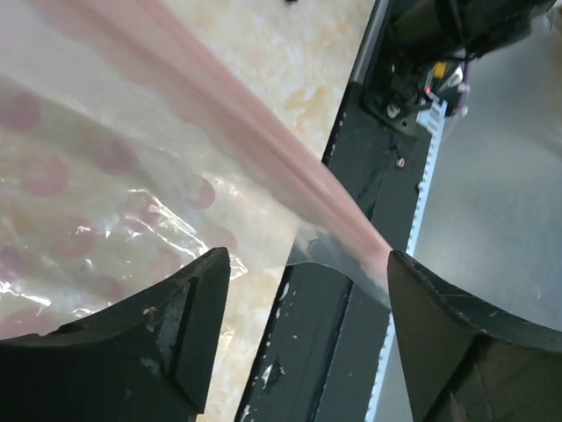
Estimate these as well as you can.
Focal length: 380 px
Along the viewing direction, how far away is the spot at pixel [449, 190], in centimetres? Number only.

41.4

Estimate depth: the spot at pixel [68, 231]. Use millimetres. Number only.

237

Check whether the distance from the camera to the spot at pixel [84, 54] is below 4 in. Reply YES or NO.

NO

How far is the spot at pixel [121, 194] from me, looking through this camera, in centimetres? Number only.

25.4

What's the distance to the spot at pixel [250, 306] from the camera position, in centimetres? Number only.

29.1

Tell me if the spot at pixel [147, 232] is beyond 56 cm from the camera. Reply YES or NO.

NO

